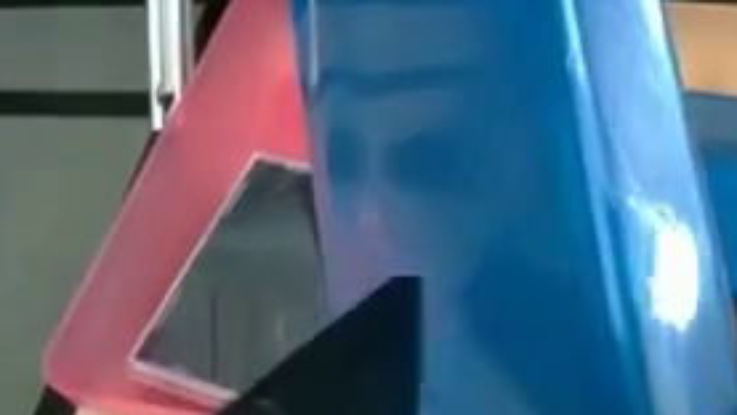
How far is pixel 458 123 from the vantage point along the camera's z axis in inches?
4.34

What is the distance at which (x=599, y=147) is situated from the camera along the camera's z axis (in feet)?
0.262

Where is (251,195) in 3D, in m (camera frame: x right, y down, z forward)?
(-0.058, -0.007, 0.456)

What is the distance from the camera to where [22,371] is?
1.470m

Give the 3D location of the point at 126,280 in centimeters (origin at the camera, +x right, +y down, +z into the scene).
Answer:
(-10.8, 3.3, 41.1)

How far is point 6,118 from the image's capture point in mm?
1837

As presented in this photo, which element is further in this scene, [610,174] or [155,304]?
[155,304]

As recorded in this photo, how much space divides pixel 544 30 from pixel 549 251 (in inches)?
0.88

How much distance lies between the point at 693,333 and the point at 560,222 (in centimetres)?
1.7

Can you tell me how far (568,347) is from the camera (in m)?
0.085

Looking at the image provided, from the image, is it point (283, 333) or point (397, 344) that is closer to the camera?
point (397, 344)

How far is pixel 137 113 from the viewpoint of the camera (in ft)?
5.820

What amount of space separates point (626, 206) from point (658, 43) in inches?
0.67

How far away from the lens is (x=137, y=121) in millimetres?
1764

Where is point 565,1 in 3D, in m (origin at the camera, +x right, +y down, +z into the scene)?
(0.019, -0.020, 0.083)

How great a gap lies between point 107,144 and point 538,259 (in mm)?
1730

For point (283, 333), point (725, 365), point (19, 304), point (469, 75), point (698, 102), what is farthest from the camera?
point (19, 304)

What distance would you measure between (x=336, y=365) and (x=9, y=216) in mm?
1715

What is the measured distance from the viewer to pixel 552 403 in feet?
0.293

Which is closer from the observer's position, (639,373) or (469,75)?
(639,373)

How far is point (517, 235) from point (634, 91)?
0.072 ft

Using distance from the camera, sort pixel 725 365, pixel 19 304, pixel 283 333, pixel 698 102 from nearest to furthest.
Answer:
pixel 725 365 → pixel 283 333 → pixel 698 102 → pixel 19 304

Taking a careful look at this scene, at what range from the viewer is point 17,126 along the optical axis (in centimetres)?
181.5
